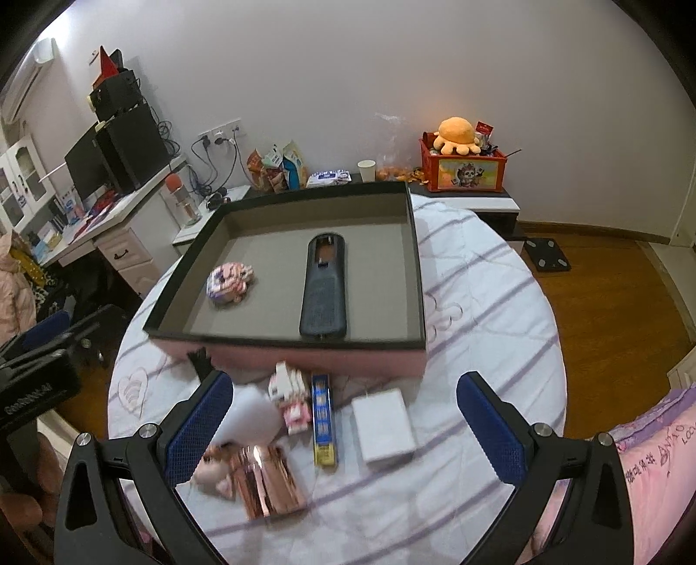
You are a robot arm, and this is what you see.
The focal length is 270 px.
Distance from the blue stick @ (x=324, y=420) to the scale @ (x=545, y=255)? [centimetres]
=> 150.8 centimetres
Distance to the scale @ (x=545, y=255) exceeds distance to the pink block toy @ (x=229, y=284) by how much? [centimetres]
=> 85.5 centimetres
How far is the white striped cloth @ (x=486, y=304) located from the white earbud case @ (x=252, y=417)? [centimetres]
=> 23.7 centimetres
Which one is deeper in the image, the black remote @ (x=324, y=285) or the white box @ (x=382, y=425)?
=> the black remote
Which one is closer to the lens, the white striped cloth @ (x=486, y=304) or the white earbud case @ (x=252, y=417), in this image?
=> the white earbud case
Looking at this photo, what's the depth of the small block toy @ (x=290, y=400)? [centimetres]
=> 18.6 centimetres
